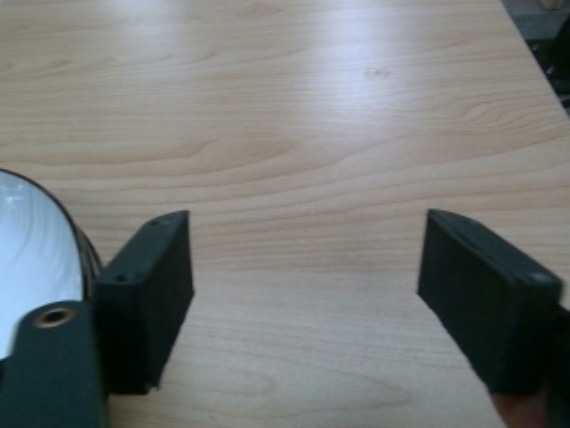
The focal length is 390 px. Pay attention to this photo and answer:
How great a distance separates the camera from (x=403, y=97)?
0.237 metres

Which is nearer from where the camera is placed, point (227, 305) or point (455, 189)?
point (227, 305)

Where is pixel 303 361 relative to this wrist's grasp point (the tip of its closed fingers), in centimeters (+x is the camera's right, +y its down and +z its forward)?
(0.1, 5.0, 3.5)

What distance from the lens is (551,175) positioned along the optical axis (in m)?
0.191

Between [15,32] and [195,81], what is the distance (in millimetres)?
205

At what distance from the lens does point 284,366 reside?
0.482ft

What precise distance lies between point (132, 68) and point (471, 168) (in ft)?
0.786

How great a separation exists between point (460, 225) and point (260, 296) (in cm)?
9.6

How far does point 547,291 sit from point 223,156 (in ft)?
0.584

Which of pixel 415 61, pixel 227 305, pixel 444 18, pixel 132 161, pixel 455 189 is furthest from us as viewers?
pixel 444 18

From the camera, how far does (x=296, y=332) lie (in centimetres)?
15.4

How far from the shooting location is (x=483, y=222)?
7.03 inches

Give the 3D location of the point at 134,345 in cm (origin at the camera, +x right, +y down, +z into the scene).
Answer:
(-2.8, 2.4, 7.0)

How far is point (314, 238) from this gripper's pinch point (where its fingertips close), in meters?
0.069

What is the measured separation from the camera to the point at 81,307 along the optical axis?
0.068 metres

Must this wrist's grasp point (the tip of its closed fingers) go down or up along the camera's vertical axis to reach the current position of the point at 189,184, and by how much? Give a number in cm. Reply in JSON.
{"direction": "up", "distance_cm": 2.2}

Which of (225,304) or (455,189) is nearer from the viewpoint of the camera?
(225,304)

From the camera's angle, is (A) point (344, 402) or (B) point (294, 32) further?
(B) point (294, 32)

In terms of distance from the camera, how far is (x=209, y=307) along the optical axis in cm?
16.4

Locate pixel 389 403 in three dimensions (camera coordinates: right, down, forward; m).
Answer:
(0.037, 0.067, 0.136)

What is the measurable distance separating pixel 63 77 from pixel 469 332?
314 millimetres

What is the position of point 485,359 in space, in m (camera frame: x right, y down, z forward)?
(0.039, 0.028, 0.075)

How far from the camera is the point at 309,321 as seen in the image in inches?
6.17

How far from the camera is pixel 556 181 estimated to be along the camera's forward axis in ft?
0.621

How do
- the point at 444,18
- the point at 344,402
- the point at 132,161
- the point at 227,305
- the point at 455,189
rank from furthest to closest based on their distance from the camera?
the point at 444,18, the point at 132,161, the point at 455,189, the point at 227,305, the point at 344,402

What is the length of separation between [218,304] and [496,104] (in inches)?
7.57

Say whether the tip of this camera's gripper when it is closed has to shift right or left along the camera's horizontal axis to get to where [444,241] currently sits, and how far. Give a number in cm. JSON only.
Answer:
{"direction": "right", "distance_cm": 3.0}
